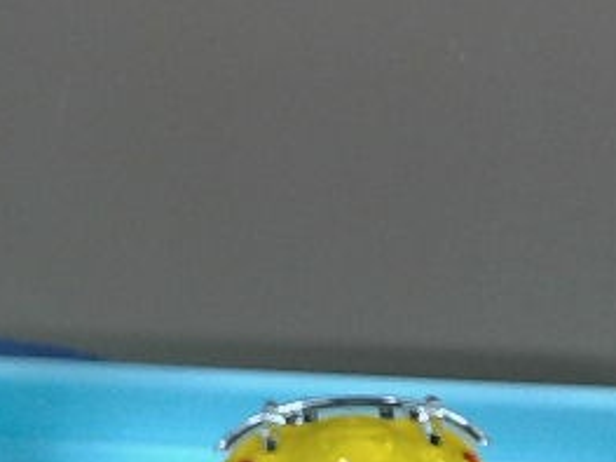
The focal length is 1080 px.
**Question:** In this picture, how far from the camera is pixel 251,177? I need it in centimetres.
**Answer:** ~39.7 cm.

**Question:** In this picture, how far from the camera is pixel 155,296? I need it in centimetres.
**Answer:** ~38.3 cm.

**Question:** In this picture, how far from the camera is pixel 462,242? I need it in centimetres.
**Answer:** ~39.0 cm.

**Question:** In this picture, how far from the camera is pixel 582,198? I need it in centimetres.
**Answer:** ~39.5 cm.

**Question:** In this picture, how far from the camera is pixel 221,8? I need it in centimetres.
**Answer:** ~41.7 cm.

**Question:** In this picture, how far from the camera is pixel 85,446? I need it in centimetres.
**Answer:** ~36.3 cm.

